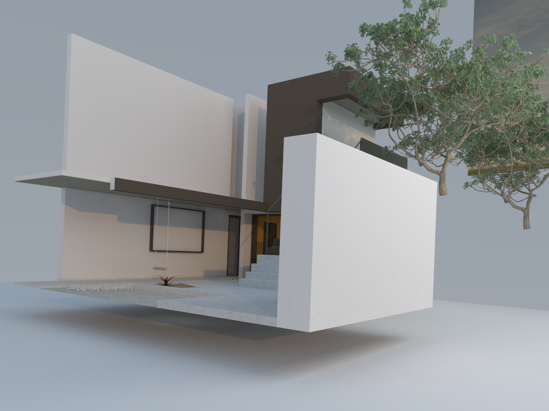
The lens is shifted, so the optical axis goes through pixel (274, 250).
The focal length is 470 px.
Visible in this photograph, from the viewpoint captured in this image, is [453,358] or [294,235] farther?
[453,358]

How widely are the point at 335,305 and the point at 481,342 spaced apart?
438 cm

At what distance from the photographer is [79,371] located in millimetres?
5838

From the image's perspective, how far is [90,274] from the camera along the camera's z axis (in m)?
11.6

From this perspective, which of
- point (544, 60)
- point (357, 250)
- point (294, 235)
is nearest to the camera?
point (294, 235)

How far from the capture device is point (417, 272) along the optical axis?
27.0 feet

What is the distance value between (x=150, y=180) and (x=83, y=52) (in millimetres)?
3456

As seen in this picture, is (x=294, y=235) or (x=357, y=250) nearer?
(x=294, y=235)

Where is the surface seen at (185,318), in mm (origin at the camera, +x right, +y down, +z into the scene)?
(-2001, 1527, 10612)

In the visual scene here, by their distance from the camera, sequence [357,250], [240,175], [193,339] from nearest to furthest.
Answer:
[357,250]
[193,339]
[240,175]

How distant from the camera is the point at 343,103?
13700mm

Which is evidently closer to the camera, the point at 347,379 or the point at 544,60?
the point at 347,379

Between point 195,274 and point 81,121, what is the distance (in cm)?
540

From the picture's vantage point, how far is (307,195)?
5639mm

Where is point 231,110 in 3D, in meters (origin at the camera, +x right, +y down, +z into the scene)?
(-1.39, -4.56, 15.44)

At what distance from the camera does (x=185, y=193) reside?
1140cm

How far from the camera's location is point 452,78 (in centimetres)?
973

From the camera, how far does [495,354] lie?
7.88 metres

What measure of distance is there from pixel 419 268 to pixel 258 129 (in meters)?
8.68

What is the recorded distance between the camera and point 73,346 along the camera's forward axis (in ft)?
23.8

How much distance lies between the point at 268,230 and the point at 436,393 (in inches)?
426

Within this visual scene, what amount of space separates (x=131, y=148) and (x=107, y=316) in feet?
15.1

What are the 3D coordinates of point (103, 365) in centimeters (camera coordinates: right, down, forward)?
(-224, 151, 619)
